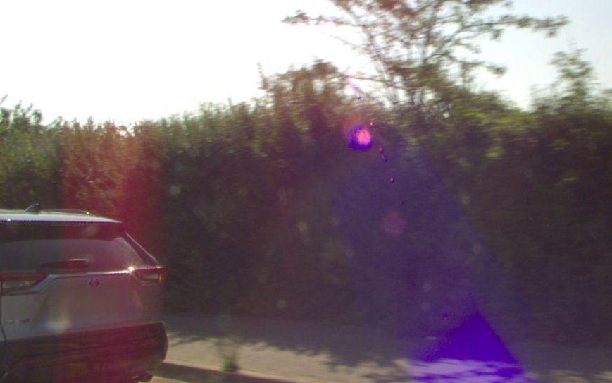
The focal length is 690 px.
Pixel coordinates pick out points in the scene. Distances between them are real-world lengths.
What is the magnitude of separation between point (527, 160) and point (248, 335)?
4.03 metres

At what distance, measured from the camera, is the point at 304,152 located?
32.4ft

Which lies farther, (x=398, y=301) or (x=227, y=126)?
(x=227, y=126)

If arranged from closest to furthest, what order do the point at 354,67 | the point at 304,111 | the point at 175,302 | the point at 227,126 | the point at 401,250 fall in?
1. the point at 175,302
2. the point at 401,250
3. the point at 304,111
4. the point at 227,126
5. the point at 354,67

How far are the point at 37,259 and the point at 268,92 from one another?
6.37 metres

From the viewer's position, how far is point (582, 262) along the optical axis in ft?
24.9

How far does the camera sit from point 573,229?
7.63 metres

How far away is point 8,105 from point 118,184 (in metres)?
10.2

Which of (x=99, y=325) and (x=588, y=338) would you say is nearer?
(x=99, y=325)

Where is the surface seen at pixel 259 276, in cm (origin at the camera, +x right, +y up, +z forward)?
(-67, -126, 1074)

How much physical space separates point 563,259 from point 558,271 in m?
0.25

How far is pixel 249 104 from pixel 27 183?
5313 millimetres

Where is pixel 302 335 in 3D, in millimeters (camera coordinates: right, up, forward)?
(-22, -1719, 8636)

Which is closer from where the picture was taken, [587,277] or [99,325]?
[99,325]

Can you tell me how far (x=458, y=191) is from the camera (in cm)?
864

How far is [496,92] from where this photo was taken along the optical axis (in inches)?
358

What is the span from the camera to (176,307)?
5.23m

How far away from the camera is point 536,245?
25.8 ft

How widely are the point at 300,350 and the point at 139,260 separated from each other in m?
2.73

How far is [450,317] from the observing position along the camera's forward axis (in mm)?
8253

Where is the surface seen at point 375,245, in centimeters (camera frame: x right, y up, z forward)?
(97, -71, 942)

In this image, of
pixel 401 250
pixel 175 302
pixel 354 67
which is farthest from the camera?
pixel 354 67

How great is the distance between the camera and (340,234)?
9751mm
